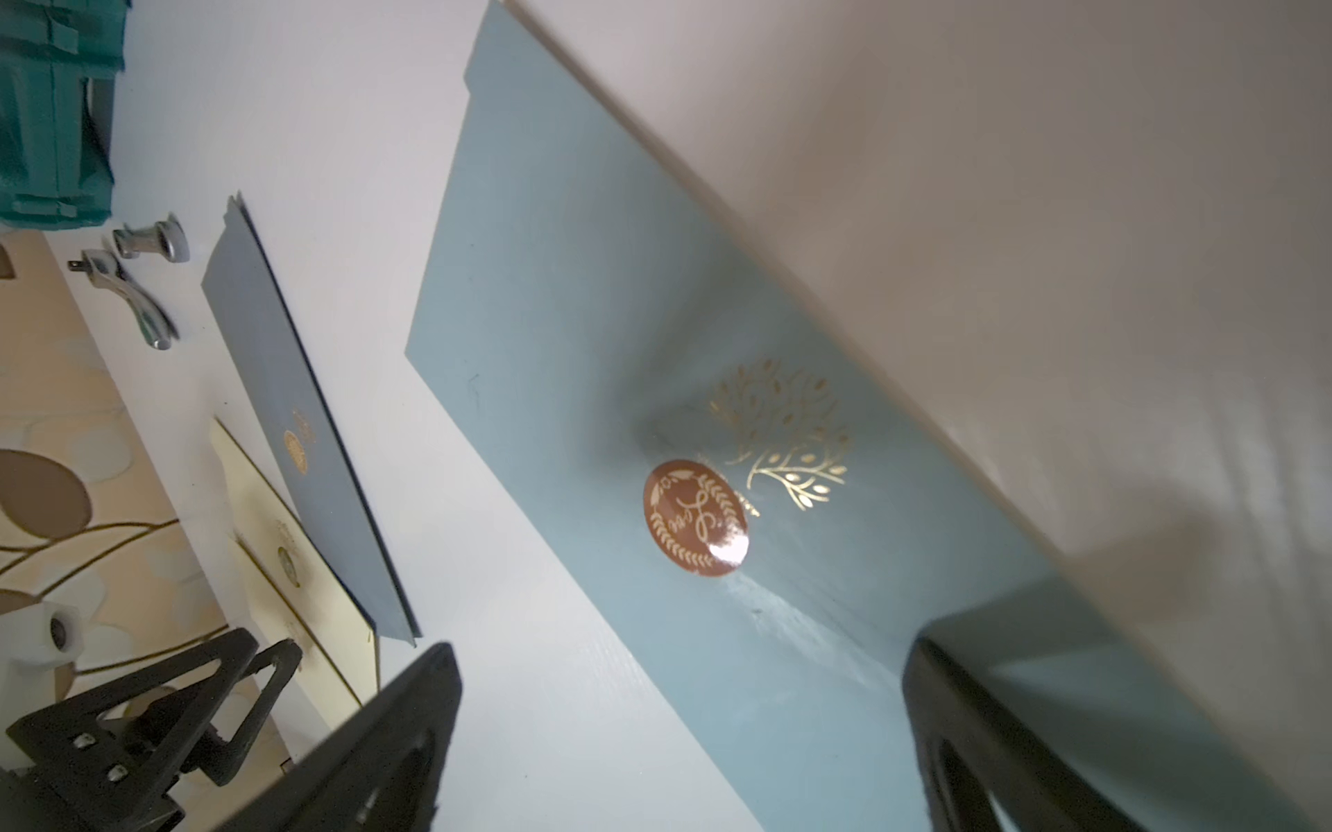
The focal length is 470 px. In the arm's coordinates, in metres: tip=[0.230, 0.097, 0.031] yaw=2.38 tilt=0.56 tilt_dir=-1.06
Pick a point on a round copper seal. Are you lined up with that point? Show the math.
Round copper seal: at (691, 504)
Spot straight below the gripper: (738, 589)
Gap right in the image ≈ -0.014 m
Gap up in the image ≈ 0.019 m
Image right, in the arm's axes = (cos(yaw), sin(yaw)) = (cos(2.38), sin(2.38)) = (-0.724, 0.690)
Image up, in the arm's axes = (-sin(yaw), cos(yaw)) = (-0.690, -0.724)
Move = gap right × image right + gap up × image up = -0.014 × (-0.724, 0.690) + 0.019 × (-0.690, -0.724) = (-0.003, -0.023) m
New position = tip + move = (0.230, 0.097) + (-0.003, -0.023) = (0.227, 0.074) m
Length of the move = √((-0.003)² + (-0.023)²) = 0.023 m
Lined up (within 0.02 m)? 0.023 ≥ 0.02, so no
